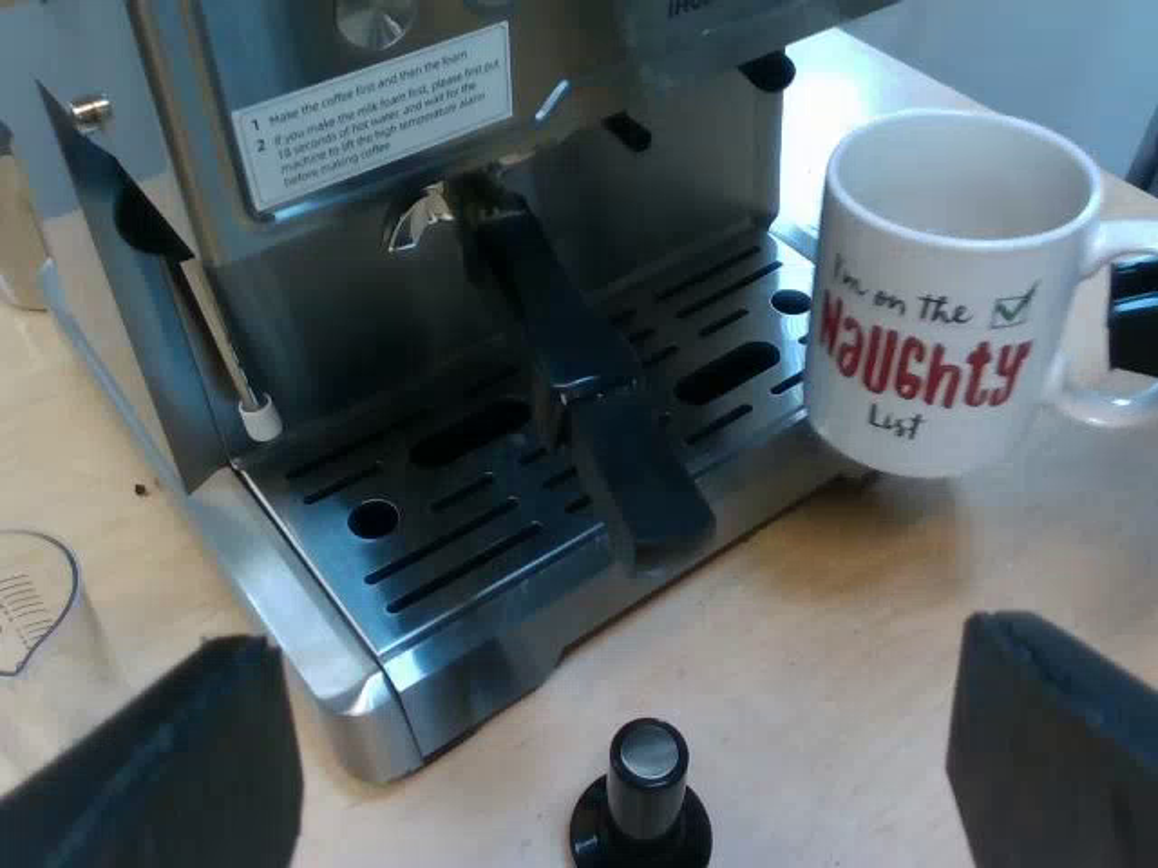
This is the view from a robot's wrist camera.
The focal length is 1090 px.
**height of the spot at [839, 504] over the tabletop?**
0.0in.

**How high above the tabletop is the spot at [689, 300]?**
2.1in.

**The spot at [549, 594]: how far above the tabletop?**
2.0in.

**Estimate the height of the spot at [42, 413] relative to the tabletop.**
0.0in.

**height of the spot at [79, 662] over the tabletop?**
3.7in.

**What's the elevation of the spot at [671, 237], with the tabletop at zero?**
2.7in.

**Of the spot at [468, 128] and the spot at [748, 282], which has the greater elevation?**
The spot at [468, 128].

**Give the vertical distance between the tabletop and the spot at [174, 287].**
5.5in.

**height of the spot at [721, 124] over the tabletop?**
4.6in.

